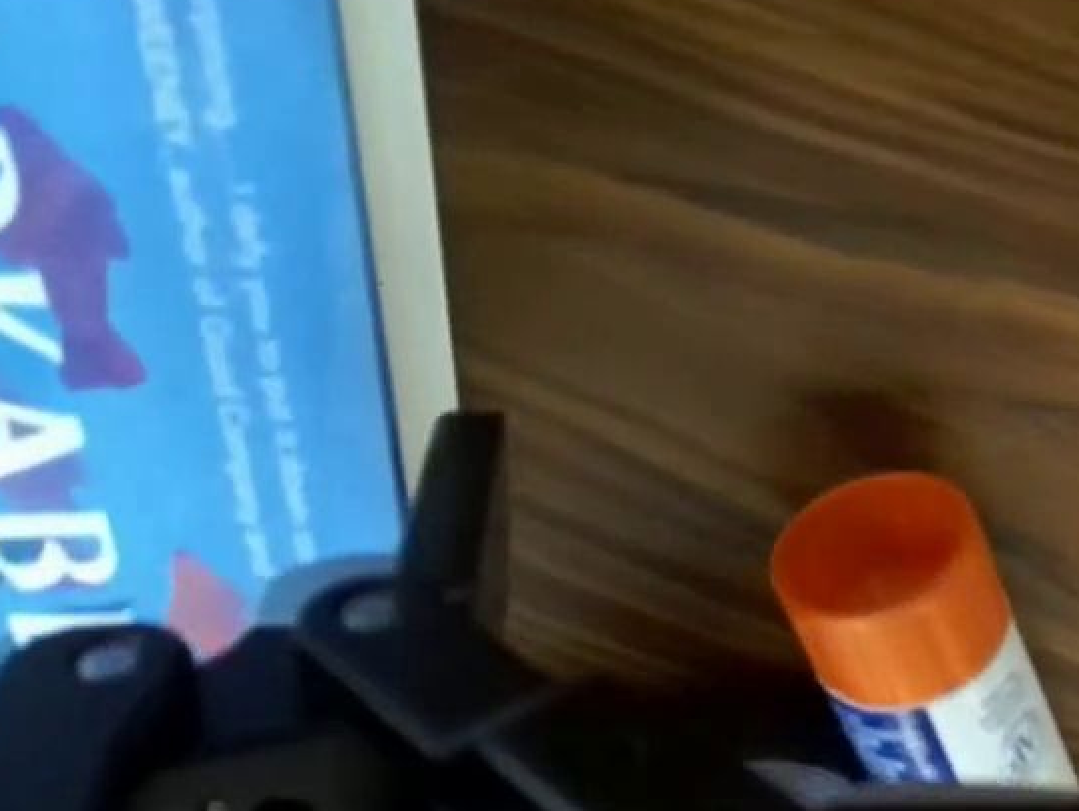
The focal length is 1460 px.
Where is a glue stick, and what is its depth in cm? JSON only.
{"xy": [884, 560], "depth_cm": 16.9}
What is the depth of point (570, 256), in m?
0.172
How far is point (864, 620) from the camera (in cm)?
16.4
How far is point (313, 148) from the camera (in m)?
0.134
